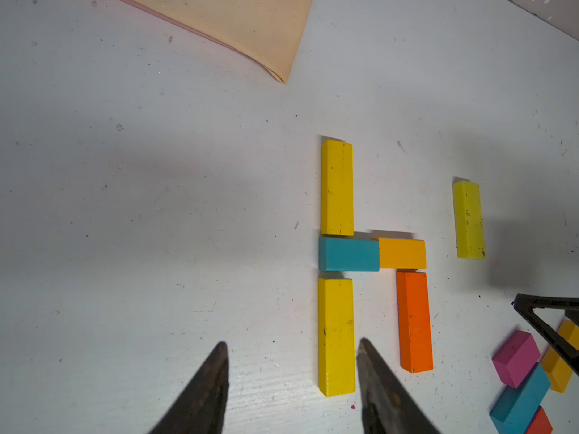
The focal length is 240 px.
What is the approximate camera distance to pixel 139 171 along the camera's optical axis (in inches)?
7.83

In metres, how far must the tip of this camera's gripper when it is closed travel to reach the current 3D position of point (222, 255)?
0.13

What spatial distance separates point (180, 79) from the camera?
0.723 feet

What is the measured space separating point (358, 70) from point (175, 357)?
33.1 cm

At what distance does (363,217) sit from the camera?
26.1cm

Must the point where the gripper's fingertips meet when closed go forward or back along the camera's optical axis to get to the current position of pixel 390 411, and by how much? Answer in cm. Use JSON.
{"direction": "back", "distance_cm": 3.2}

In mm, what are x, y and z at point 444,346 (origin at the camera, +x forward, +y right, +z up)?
(270, 172, -134)

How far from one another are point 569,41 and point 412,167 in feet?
1.75

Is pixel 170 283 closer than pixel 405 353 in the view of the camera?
Yes

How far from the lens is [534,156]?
380mm

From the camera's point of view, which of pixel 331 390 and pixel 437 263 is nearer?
pixel 331 390

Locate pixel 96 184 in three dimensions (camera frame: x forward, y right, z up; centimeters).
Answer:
(18.8, -14.9, 2.3)

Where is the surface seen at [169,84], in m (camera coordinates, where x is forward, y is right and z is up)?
(0.217, -0.107, 0.111)

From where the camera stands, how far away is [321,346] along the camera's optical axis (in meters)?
0.22

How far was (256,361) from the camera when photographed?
0.21 metres

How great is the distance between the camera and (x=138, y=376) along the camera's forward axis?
180mm

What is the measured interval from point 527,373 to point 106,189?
470 mm

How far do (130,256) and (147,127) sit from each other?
10.1 cm

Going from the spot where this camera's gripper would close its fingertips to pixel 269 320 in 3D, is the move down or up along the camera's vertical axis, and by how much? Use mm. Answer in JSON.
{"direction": "down", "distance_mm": 36}

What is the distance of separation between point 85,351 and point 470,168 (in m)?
0.44

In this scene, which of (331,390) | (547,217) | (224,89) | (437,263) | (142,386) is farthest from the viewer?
(547,217)

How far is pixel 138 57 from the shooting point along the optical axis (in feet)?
0.69

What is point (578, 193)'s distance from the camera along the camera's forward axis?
0.40m

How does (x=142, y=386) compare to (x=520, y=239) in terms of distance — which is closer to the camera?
(x=142, y=386)

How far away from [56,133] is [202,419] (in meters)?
0.22

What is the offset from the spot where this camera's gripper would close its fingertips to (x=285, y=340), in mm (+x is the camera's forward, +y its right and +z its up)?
(120, -4, -53)

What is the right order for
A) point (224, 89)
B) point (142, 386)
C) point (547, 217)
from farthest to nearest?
point (547, 217) > point (224, 89) > point (142, 386)
